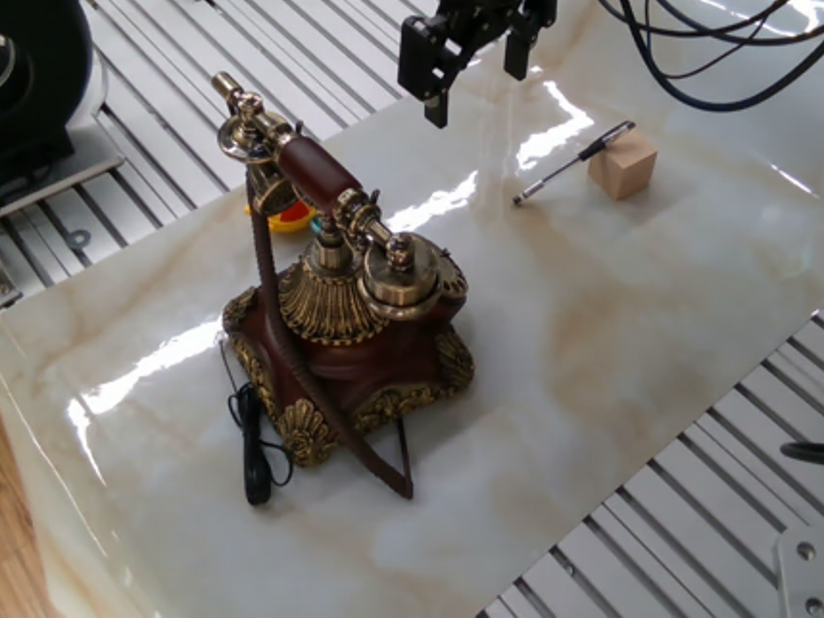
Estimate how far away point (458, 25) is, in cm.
65.2
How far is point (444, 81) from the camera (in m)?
0.680
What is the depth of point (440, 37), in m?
0.684
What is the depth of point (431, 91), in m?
0.686
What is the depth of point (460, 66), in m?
0.675
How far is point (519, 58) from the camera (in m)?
0.744
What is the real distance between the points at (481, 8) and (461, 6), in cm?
2.1
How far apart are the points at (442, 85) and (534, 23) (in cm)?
10.5
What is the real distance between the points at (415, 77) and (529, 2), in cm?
13.4
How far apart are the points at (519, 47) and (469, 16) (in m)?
0.092
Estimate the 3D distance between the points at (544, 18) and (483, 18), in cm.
8.5
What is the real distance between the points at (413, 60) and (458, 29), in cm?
4.0
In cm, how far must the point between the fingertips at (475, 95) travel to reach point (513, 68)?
4.4
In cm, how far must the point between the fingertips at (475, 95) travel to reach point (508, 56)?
4.6
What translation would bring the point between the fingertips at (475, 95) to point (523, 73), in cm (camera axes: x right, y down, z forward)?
4.1, -2.0, 0.8
